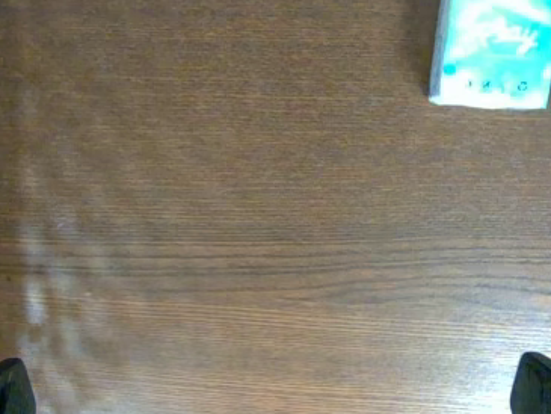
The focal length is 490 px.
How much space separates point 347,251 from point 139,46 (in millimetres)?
165

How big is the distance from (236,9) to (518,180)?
0.181 m

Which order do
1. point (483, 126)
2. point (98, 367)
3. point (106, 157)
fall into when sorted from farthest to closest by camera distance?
1. point (98, 367)
2. point (106, 157)
3. point (483, 126)

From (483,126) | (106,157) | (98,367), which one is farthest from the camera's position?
(98,367)

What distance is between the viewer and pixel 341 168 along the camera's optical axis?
0.906 feet

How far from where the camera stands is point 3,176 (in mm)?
294

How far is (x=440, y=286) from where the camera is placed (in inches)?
11.15

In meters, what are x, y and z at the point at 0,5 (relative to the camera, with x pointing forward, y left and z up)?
(0.276, 0.156, 0.114)

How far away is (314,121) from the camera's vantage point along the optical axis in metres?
0.273

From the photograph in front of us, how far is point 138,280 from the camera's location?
0.978 feet

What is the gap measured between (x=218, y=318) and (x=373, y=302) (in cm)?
9.4

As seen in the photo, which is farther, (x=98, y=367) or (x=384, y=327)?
(x=98, y=367)

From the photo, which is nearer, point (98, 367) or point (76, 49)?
point (76, 49)

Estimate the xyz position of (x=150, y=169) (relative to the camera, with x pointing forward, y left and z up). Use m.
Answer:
(0.286, 0.073, 0.021)

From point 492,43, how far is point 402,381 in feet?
0.643

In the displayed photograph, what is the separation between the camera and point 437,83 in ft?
0.801

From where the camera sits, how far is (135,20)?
0.891 ft

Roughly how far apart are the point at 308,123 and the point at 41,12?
0.534 feet

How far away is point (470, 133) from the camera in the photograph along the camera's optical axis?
0.877 ft

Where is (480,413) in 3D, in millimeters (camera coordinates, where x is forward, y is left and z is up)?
(295, -125, -125)

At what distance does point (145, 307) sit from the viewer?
30.1 centimetres

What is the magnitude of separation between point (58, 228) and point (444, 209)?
0.749ft

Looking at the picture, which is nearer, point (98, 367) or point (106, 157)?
point (106, 157)
